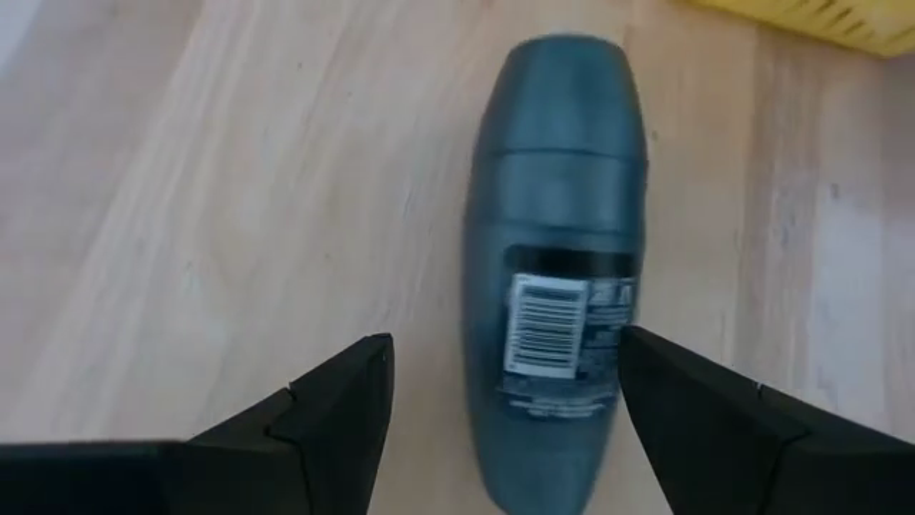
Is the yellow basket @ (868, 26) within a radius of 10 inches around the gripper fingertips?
yep

